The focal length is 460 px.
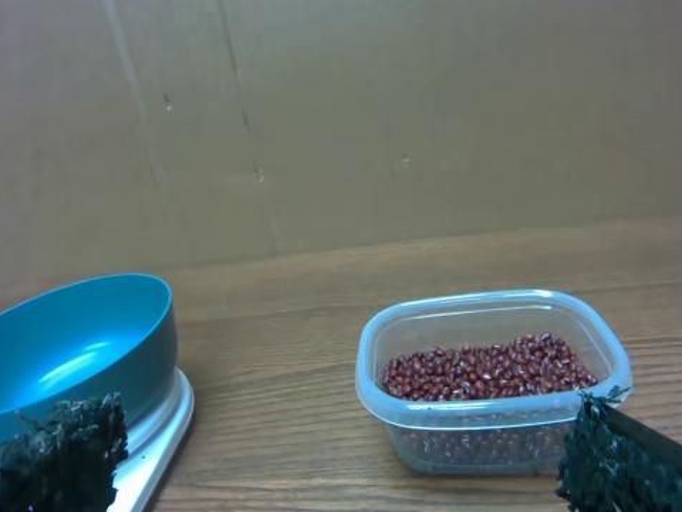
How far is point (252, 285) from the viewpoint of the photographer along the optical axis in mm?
584

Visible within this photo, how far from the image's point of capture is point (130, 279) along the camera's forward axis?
40.2 cm

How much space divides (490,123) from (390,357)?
0.353m

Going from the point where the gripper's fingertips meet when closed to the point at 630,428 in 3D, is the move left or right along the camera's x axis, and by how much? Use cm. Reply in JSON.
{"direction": "right", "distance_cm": 4.8}

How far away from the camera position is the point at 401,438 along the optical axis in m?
0.277

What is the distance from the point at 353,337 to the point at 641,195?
420 millimetres

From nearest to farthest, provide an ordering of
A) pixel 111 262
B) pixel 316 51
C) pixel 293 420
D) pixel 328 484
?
pixel 328 484 → pixel 293 420 → pixel 316 51 → pixel 111 262

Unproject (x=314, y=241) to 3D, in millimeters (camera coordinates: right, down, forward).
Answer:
(-36, -21, 644)

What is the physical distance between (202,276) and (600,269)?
49.1 cm

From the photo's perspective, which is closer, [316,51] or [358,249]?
[316,51]

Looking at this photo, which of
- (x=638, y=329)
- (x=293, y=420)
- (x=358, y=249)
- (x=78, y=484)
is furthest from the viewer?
(x=358, y=249)

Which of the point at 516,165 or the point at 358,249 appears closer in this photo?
the point at 516,165

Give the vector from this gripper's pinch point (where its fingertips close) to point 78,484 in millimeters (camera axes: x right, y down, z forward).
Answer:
(-49, 6, -12)

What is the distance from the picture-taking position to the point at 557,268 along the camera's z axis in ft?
1.637

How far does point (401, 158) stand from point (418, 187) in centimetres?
4.4

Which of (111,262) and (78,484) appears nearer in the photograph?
(78,484)

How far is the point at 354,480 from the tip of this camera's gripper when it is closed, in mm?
236

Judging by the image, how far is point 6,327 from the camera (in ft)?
1.237

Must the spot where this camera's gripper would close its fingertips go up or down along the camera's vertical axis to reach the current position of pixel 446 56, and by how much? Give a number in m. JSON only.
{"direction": "up", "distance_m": 0.267}

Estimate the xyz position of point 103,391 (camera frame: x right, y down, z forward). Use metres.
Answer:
(-0.148, 0.084, 0.288)

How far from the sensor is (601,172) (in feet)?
1.854

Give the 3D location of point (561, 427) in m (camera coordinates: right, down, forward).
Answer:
(0.120, 0.093, 0.247)

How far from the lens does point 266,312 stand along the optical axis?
0.518 m

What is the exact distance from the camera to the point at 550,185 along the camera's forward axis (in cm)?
57.8

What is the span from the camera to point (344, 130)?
1.896 feet

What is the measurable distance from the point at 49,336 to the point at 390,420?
0.311 meters

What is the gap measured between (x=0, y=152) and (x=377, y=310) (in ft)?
1.848
